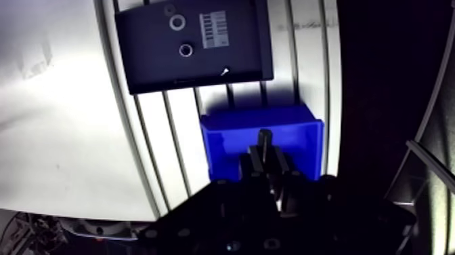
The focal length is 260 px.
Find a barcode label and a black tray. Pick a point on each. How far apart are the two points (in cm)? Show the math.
Barcode label: at (214, 28), depth ~ 34.1 cm
Black tray: at (149, 64), depth ~ 37.1 cm
Difference across the image ~ 10.6 cm
Depth difference = 37.1 - 34.1 = 3.0 cm
Straight-line distance = sqrt(difference across the image**2 + depth difference**2) = sqrt(10.6**2 + 3.0**2) = 11.0 cm
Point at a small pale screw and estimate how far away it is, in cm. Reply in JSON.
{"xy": [225, 70], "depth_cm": 35.8}
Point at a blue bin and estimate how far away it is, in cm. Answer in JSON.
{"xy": [229, 142], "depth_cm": 41.9}
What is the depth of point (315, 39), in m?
0.340
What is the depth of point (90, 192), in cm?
48.0
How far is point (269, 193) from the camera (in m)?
0.113
